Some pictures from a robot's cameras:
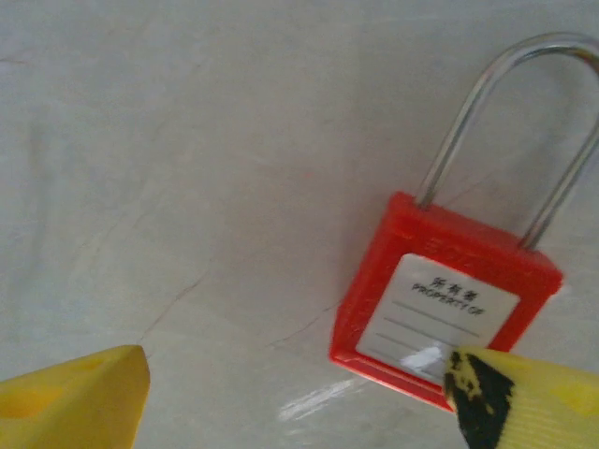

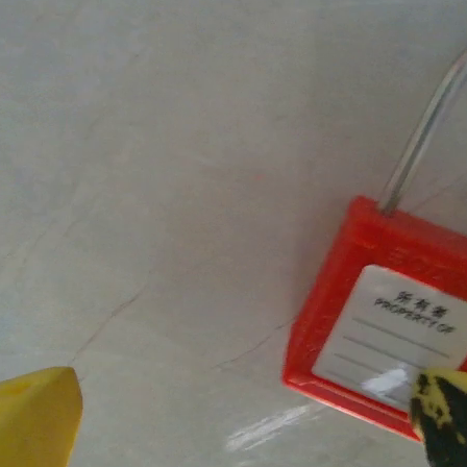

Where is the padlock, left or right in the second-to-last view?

right

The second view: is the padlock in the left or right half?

right

